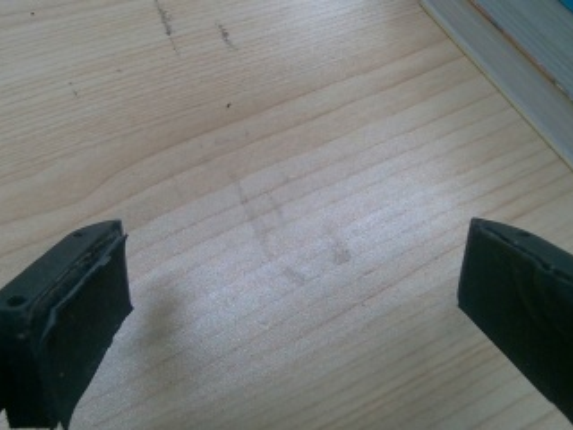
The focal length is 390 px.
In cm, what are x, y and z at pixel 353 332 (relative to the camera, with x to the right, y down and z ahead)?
(1.9, 3.4, 11.6)

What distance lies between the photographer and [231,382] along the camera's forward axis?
10.8cm

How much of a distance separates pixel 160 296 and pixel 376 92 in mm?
109

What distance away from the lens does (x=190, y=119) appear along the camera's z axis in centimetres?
14.1

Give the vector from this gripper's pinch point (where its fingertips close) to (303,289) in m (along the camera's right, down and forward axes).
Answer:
(0.006, 0.015, 0.006)

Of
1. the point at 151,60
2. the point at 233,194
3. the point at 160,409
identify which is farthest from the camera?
the point at 151,60

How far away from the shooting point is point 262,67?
153 mm

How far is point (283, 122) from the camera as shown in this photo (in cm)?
14.3

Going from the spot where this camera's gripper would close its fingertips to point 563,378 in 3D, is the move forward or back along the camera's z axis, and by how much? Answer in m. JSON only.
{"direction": "back", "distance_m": 0.042}

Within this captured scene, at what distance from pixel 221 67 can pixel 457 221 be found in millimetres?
103

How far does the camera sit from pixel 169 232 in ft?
0.404

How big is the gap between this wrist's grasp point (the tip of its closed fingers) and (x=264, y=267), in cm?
1.3

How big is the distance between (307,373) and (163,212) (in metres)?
0.067

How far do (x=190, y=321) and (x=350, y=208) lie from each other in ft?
0.205

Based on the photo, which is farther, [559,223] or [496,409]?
[559,223]

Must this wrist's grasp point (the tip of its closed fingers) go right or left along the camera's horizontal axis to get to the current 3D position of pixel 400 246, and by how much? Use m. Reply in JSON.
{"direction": "right", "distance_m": 0.037}

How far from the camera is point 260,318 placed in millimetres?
115

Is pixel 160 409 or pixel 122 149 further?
pixel 122 149

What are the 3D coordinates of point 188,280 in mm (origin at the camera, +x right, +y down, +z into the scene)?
(-30, 20, 118)

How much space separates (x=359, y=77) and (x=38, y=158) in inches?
4.84

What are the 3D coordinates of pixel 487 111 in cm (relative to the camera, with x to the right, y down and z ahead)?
(7.5, -3.9, 15.3)

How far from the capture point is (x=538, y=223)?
0.136 m

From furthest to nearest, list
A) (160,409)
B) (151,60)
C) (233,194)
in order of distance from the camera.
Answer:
(151,60)
(233,194)
(160,409)

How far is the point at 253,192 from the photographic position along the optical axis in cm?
13.1

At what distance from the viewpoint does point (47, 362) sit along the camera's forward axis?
0.058 m

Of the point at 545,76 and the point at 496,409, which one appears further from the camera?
the point at 545,76

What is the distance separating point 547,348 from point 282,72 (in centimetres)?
12.2
